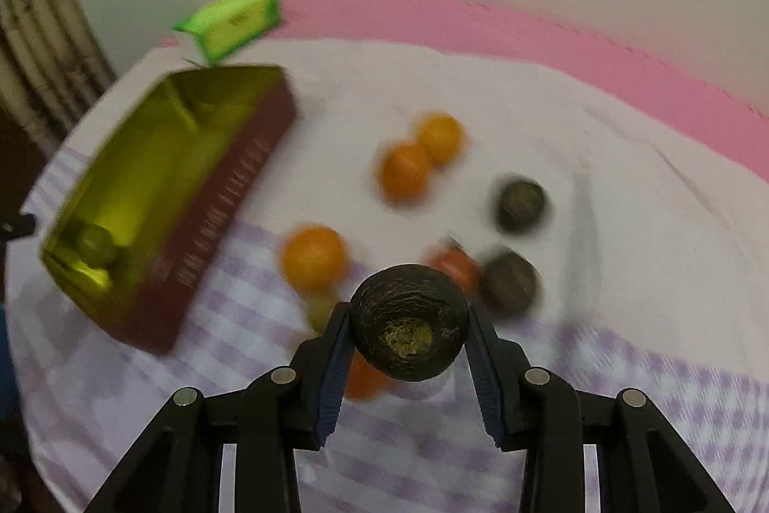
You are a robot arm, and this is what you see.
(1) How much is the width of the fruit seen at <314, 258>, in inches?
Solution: Approximately 1.5 in
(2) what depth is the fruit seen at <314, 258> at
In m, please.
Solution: Approximately 0.168 m
